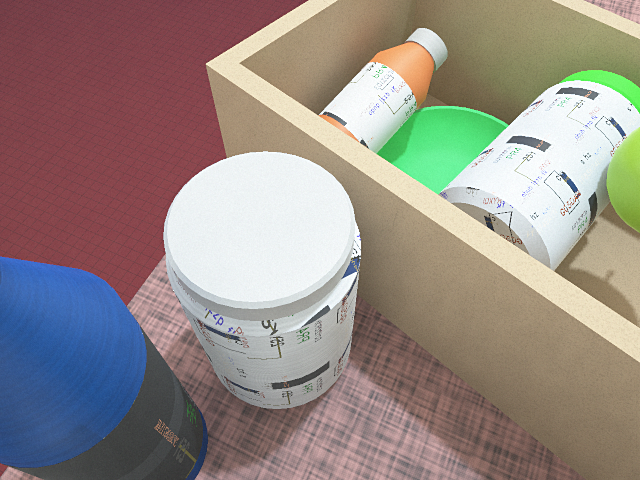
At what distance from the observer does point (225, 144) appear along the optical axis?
347mm

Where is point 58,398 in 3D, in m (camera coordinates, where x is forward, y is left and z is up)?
(0.156, 0.078, -0.047)

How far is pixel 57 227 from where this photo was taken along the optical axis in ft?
4.470

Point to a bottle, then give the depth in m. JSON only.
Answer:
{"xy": [387, 90], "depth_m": 0.342}

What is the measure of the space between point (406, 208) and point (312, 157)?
6.2 cm

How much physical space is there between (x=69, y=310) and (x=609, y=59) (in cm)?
33.2

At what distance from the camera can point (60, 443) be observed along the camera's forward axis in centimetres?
16.4

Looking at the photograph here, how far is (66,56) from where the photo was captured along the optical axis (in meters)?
1.745

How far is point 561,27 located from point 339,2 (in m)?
0.142

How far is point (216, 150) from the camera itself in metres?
1.508

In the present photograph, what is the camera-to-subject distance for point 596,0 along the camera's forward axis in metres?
0.530

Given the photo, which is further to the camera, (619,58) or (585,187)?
(619,58)

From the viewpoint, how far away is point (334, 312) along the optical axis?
8.90 inches

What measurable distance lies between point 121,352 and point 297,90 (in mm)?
231

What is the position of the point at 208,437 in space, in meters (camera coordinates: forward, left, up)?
(0.299, 0.064, -0.113)

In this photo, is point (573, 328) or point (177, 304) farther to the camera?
point (177, 304)

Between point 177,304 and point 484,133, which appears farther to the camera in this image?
point 484,133

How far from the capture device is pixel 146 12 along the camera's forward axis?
187.8cm
